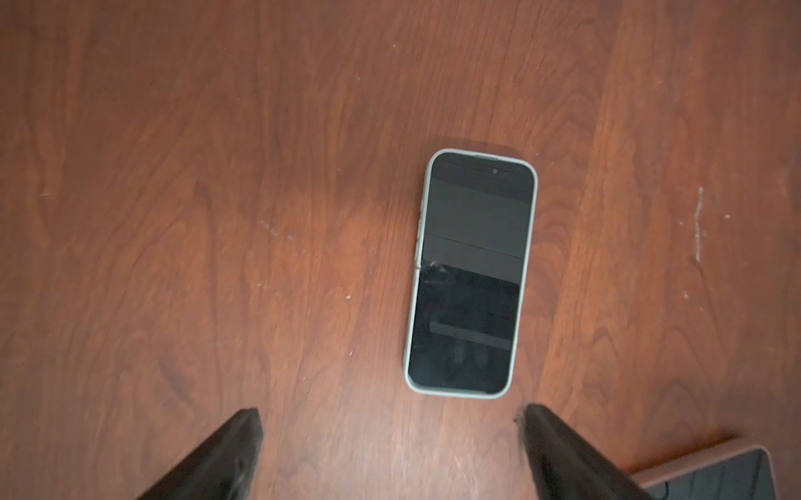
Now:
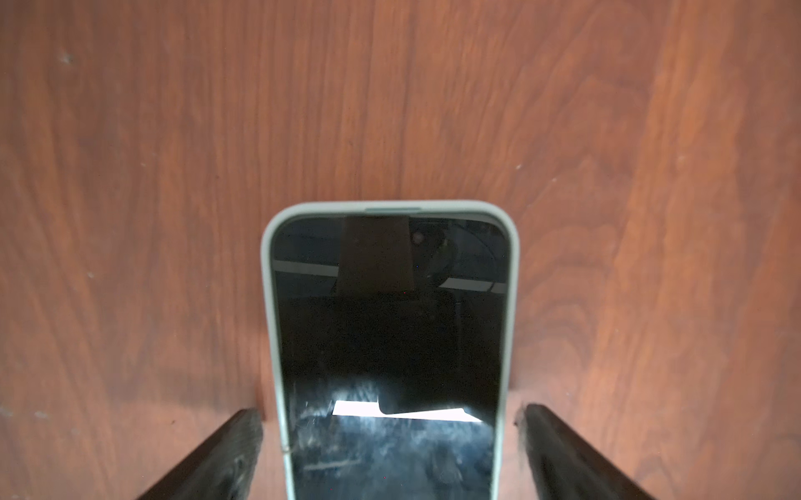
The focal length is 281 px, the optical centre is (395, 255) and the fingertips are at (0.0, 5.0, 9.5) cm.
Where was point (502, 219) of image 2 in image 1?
[530, 169]
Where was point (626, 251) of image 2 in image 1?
[585, 203]
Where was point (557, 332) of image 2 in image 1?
[551, 239]
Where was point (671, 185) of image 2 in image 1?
[605, 175]
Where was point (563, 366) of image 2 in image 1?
[554, 259]
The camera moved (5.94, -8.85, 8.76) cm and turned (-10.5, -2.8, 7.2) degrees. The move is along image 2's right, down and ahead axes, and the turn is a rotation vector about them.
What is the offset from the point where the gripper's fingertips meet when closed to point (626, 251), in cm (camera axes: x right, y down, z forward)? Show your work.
In image 1: (585, 203)
Lens distortion: small
Corrected for the turn = (585, 203) rotated by (10.5, 2.8, -7.2) degrees = (606, 117)
Parallax in y = 117 - 251 = -134 px
Pixels from centre = 117 - 255 = -138 px
Depth = (focal length × move down - pixels from centre × move ahead) / parallax = (281 × (-8.85) - (-138) × 8.76) / (-134) = (-2486.85 - (-1208.88)) / (-134) = -1277.97 / (-134) = 9.5 cm
Right of the camera = (x - centre x) × depth / focal length = (626 - 395) × 9.5 / 281 = 7.8 cm
Down from the camera = (y - centre y) × depth / focal length = (251 - 255) × 9.5 / 281 = -0.1 cm
From the fingertips = (right, down, depth) - fingertips = (7.8, -0.1, 9.5) - (0.0, 5.0, 9.5) = (7.8, -5.1, 0.0) cm
Would the fingertips close on that exact spot? no
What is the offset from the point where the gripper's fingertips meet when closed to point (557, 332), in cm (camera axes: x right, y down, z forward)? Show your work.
In image 1: (551, 239)
Lens distortion: small
Corrected for the turn = (551, 239) rotated by (10.5, 2.8, -7.2) degrees = (569, 163)
Parallax in y = 163 - 332 = -169 px
Pixels from centre = 163 - 255 = -92 px
Depth = (focal length × move down - pixels from centre × move ahead) / parallax = (281 × (-8.85) - (-92) × 8.76) / (-169) = (-2486.85 - (-805.92)) / (-169) = -1680.93 / (-169) = 9.9 cm
Right of the camera ≈ 5.8 cm
Down from the camera ≈ 2.5 cm
From the fingertips = (right, down, depth) - fingertips = (5.8, 2.5, 9.9) - (0.0, 5.0, 9.5) = (5.8, -2.5, 0.4) cm
Would the fingertips close on that exact spot? no
